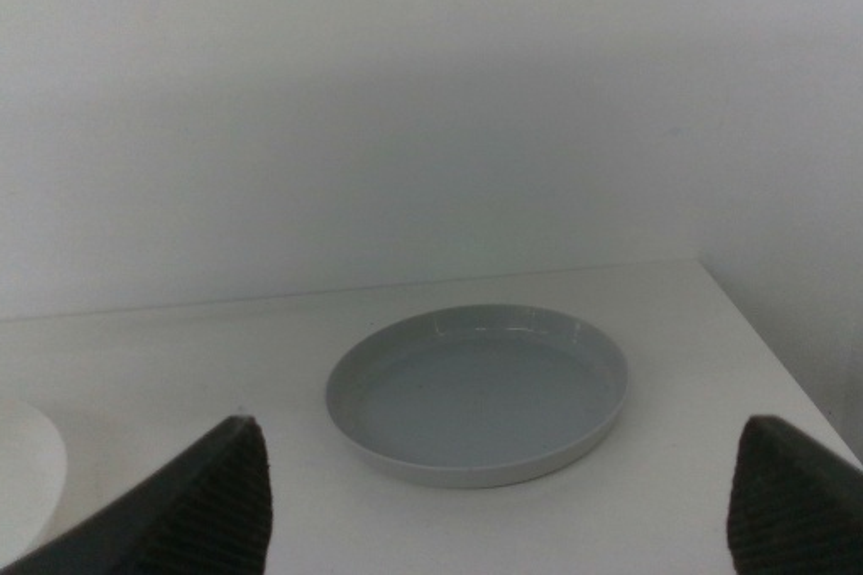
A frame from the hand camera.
> How far does the hand have to reach forward to get level with the grey bowl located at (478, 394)? Reply in plain English.
The approach-axis offset between the TCP and the grey bowl is 32.7 cm.
